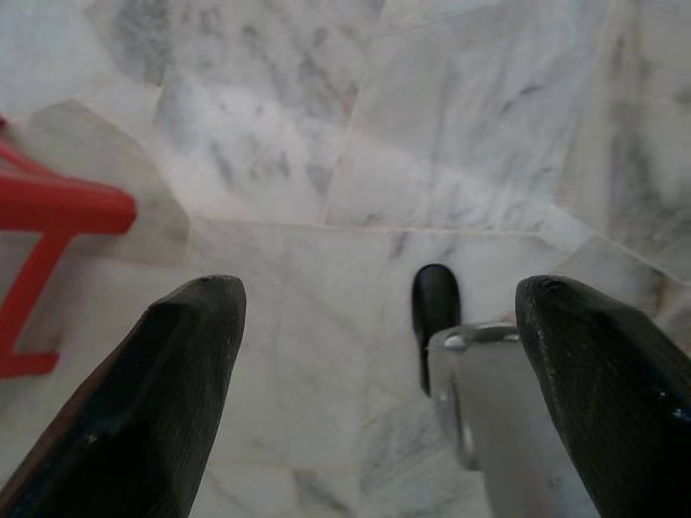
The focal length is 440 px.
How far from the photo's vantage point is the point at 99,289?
2.516 feet

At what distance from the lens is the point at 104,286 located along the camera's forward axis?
764 millimetres

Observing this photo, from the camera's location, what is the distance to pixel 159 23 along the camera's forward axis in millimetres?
734

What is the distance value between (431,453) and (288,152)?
0.511 m

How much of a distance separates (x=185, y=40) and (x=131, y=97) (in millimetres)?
133

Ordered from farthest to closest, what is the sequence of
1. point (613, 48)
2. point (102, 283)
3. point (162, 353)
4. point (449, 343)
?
point (102, 283)
point (613, 48)
point (449, 343)
point (162, 353)

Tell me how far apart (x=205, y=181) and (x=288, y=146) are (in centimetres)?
15.2

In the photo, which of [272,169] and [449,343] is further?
[272,169]

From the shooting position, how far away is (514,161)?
0.648m

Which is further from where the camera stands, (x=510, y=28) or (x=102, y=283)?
(x=102, y=283)

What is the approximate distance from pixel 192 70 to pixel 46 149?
0.302 m

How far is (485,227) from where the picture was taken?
65.1 cm

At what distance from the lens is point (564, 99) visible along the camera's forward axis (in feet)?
2.104

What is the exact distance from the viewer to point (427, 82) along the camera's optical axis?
0.662m

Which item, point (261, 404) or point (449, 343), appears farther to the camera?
point (261, 404)

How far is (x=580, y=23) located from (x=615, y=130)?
0.544 ft

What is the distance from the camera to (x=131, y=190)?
74.3 centimetres

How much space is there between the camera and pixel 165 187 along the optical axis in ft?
2.402

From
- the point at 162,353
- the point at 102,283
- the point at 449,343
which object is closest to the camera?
the point at 162,353

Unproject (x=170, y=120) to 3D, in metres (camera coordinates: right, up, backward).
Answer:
(-0.299, 0.234, -0.730)

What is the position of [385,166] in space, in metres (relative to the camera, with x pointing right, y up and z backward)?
(0.054, 0.143, -0.667)

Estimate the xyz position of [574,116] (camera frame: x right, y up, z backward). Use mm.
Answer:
(328, 212, -640)
